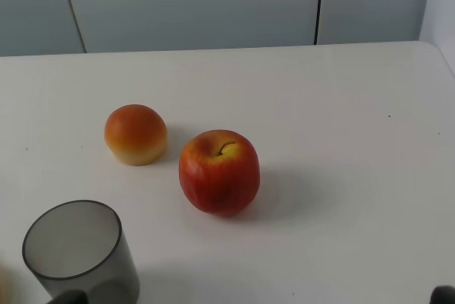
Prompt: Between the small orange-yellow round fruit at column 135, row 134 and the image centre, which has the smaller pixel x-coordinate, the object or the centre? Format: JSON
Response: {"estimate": "the object"}

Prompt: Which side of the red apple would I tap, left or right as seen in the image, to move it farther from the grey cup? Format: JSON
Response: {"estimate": "left"}

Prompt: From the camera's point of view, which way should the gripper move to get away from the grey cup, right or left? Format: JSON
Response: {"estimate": "right"}

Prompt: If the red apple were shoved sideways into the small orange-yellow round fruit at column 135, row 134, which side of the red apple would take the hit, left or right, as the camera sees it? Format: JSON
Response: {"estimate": "left"}

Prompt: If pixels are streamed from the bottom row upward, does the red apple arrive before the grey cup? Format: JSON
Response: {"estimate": "no"}

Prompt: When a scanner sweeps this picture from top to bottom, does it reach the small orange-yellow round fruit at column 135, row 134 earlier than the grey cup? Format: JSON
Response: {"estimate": "yes"}

